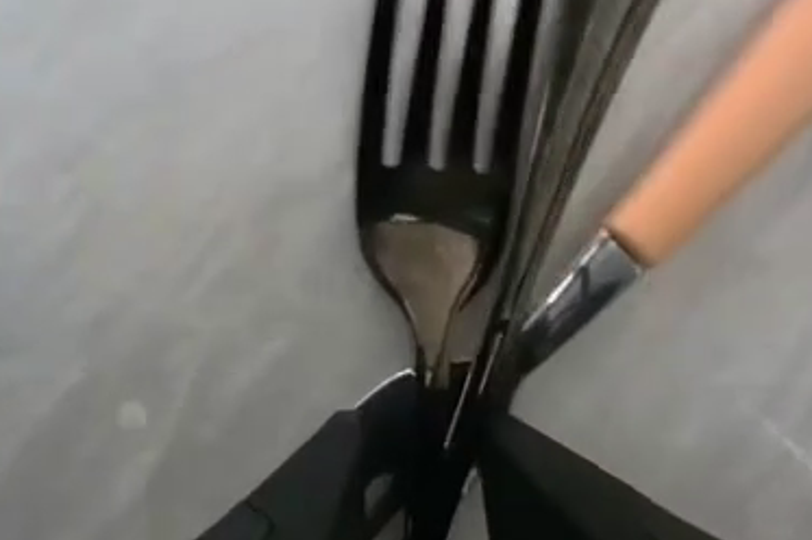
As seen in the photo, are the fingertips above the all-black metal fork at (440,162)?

No.

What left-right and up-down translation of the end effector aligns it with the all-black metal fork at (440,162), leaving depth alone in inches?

Right: 0.1 inches, up: 1.6 inches.

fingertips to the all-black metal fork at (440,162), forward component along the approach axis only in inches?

0.4 inches.

